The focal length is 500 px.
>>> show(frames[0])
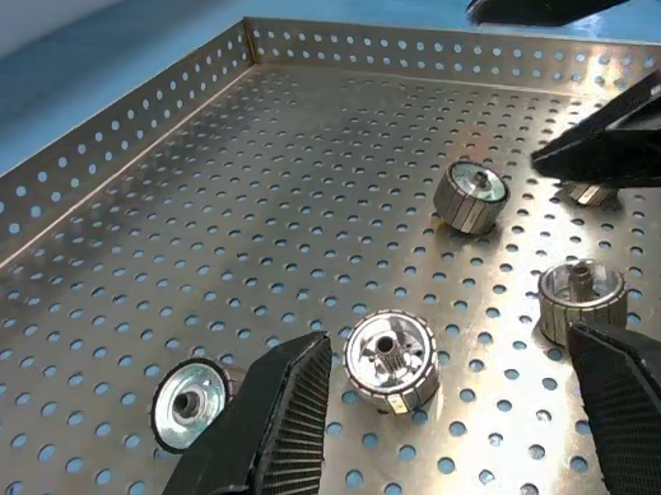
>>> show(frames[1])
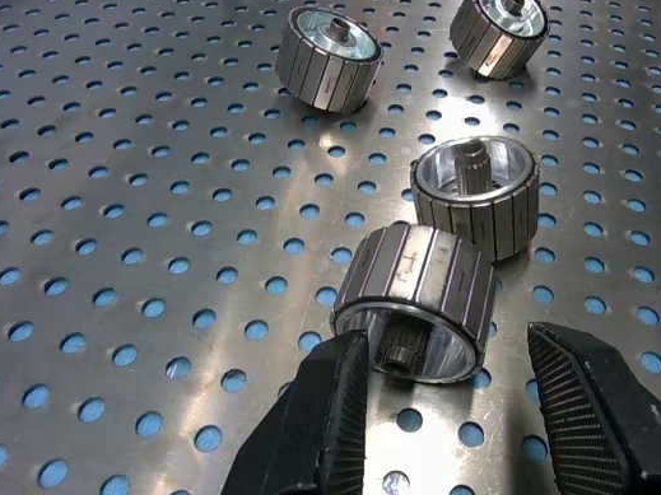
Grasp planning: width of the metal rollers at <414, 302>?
My estimate is 3.5 centimetres.
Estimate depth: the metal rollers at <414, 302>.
Approximately 10.3 centimetres.
